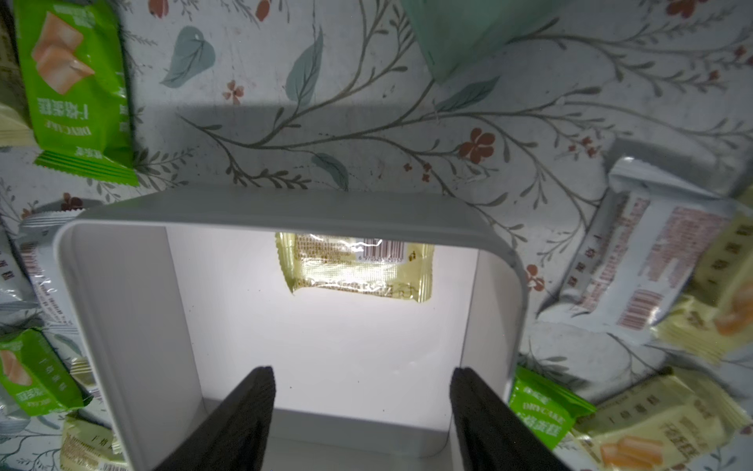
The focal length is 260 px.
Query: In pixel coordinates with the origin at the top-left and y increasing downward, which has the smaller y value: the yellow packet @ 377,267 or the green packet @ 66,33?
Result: the green packet
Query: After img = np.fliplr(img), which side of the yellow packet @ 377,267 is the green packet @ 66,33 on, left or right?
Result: right
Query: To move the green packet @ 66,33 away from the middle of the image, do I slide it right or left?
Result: left
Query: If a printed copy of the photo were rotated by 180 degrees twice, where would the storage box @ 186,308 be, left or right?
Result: left
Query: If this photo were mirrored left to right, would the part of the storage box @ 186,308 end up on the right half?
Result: yes
